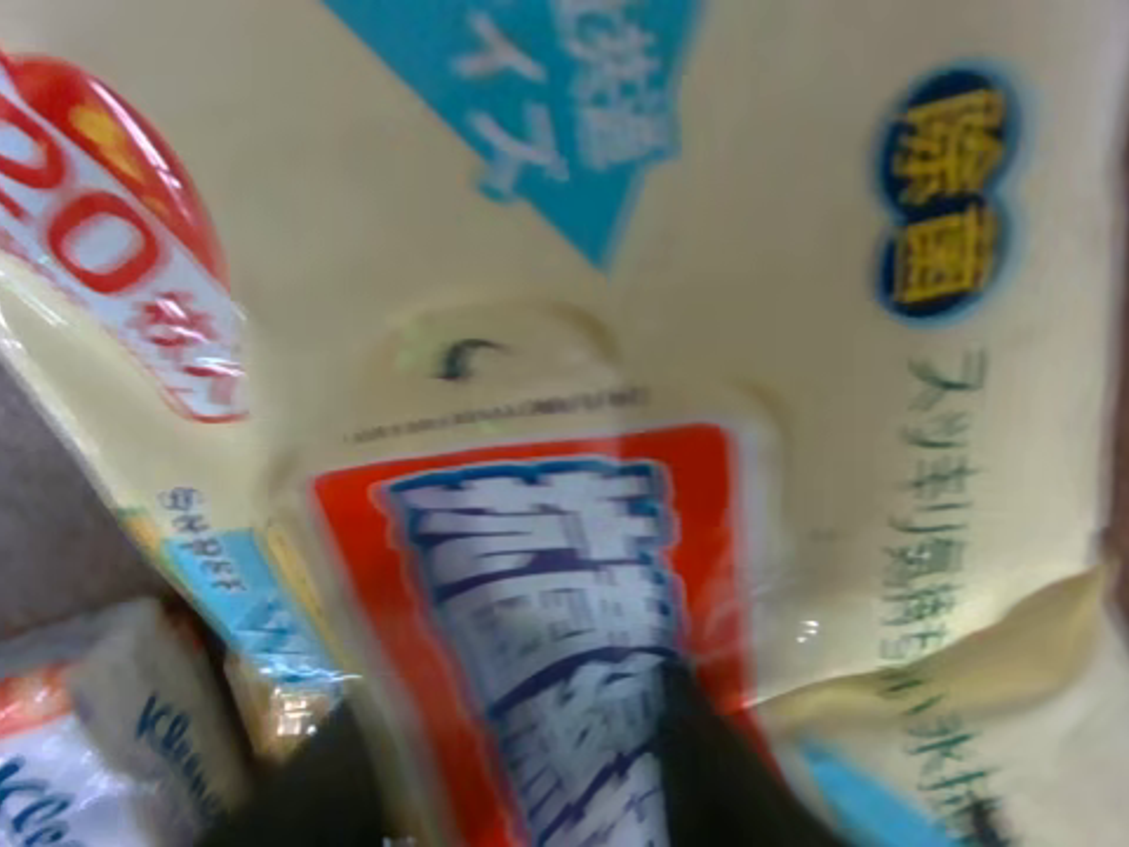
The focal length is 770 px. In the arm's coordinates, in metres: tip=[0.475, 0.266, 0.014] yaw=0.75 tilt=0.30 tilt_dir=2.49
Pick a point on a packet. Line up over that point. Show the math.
Packet: pixel (48, 742)
Going straight down, the gripper lands at: (523, 702)
Offset right in the image: about -0.058 m
Offset up in the image: about -0.005 m
Image right, in the arm's axes = (cos(yaw), sin(yaw)) = (cos(0.75), sin(0.75)) = (0.732, 0.682)
Image up, in the arm's axes = (-sin(yaw), cos(yaw)) = (-0.682, 0.732)
Move = offset right * image right + offset up * image up = -0.058 * (0.732, 0.682) + (-0.005) * (-0.682, 0.732) = (-0.039, -0.043) m
New position = tip + move = (0.475, 0.266) + (-0.039, -0.043) = (0.436, 0.223) m
Length of the move = sqrt((-0.039)^2 + (-0.043)^2) = 0.058 m
Lined up to begin with (within 0.02 m)? 0.058 >= 0.02, so no
